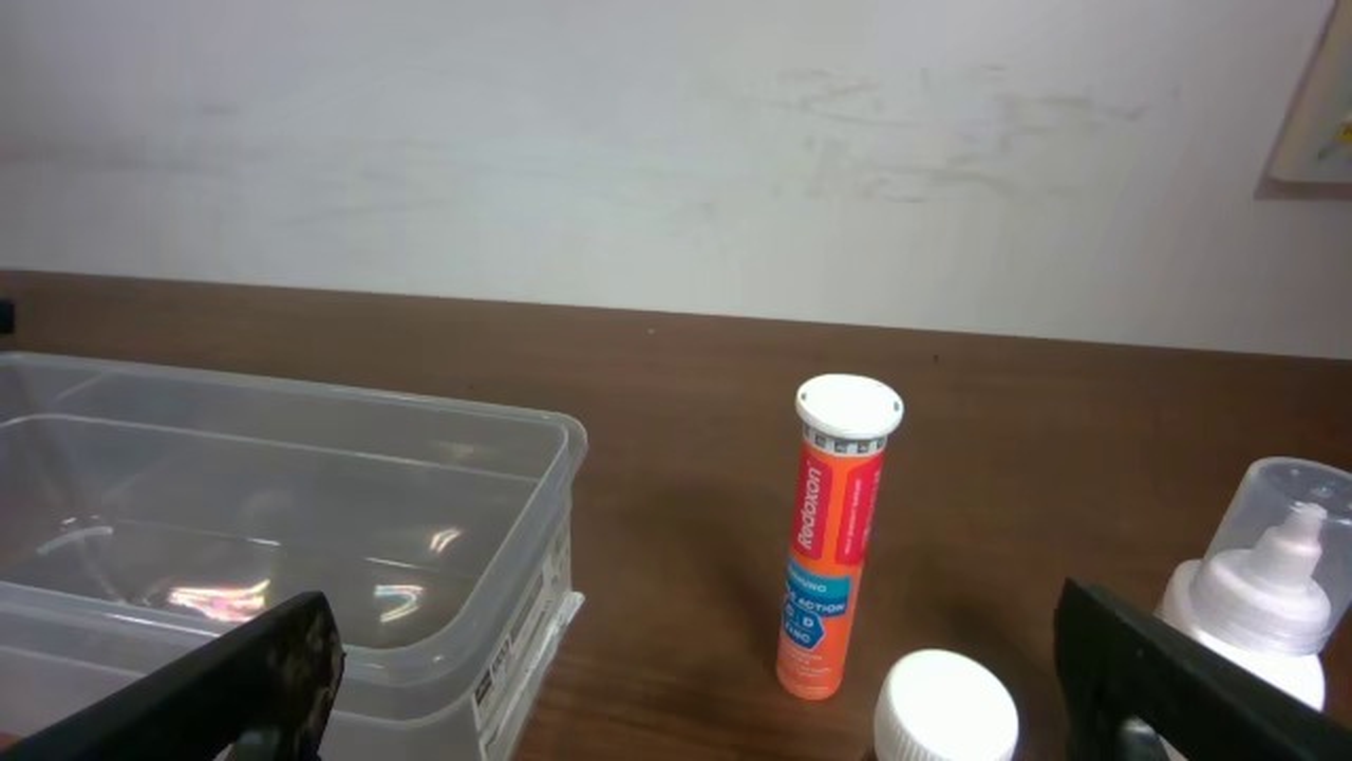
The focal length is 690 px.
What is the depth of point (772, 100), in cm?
52.6
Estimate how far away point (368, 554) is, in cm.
34.4
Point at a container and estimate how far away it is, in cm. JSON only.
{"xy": [852, 411], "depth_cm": 21.9}
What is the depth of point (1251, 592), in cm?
18.2
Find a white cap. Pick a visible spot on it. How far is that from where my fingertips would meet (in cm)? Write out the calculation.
Where the fingertips would meet: pixel (668, 630), depth ≈ 9.5 cm
White cap: pixel (945, 717), depth ≈ 14.9 cm
Forward = object depth - fingertip depth = 14.9 - 9.5 = 5.4 cm
Right of the fingertips ≈ 6.0 cm
Down from the fingertips ≈ 3.9 cm
Straight-line distance = √(forward² + right² + down²) = √(5.4² + 6.0² + 3.9²) = 9.0 cm
